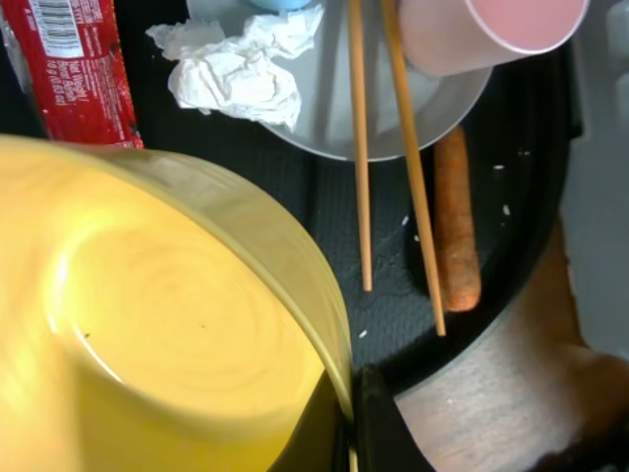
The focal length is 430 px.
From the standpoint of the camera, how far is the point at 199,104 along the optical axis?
208 mm

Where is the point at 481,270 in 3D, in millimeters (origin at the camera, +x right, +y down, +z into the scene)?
(117, 24, 288)

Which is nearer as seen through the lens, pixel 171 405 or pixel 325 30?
pixel 171 405

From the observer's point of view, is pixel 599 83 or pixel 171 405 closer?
pixel 171 405

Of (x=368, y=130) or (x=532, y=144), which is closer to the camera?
(x=368, y=130)

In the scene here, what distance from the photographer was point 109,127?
9.04 inches

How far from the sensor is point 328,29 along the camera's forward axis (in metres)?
0.253

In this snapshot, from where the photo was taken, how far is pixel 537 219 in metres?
0.282

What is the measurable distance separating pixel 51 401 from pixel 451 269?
204 mm

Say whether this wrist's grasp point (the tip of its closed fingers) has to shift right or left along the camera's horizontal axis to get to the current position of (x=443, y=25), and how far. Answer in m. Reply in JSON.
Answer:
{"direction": "right", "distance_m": 0.054}

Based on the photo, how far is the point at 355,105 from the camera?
24.3 cm

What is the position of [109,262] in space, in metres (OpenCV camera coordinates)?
(-0.062, 0.008, 0.136)

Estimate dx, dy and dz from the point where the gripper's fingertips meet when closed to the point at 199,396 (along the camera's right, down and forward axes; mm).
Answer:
(-46, 19, 49)

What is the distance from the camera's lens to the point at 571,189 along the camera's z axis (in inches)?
11.31

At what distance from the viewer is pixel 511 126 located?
11.20 inches

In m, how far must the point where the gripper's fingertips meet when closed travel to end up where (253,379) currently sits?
0.052

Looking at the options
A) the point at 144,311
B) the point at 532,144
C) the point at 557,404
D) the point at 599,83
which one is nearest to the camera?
the point at 144,311

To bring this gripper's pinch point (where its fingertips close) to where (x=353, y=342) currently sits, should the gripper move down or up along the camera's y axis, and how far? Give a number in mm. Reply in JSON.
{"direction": "down", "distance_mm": 35}

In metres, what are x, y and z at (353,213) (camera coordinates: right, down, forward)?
(0.025, -0.014, 0.267)

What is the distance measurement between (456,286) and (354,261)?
6.5 cm

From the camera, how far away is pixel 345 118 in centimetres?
25.8

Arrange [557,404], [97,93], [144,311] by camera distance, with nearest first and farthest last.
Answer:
[144,311] → [97,93] → [557,404]

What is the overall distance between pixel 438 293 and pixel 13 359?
0.197 m

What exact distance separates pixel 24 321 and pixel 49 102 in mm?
133

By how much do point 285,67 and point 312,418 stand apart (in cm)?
22.1

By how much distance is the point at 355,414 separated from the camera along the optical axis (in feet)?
0.240

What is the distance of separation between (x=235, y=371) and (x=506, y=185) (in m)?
0.232
